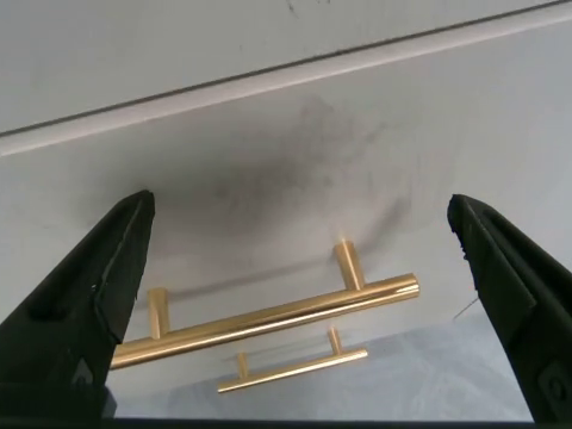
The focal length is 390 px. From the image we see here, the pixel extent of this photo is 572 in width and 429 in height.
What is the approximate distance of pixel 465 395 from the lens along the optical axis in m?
0.559

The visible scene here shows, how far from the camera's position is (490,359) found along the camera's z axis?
57.4cm

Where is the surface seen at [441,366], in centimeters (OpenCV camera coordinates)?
(22.9, 22.5, 57.8)

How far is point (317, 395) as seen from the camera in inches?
22.85

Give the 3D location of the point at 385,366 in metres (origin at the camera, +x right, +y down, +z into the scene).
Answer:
(0.148, 0.228, 0.584)

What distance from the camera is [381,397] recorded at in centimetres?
57.0

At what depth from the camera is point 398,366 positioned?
58.4 centimetres

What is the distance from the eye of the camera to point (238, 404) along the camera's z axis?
581 millimetres

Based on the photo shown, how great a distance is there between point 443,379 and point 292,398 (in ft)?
0.734

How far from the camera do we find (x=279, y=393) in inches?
23.05

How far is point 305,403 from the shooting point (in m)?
0.578

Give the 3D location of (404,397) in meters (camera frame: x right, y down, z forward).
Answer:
(0.171, 0.266, 0.567)

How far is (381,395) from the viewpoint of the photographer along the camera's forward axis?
22.50 inches
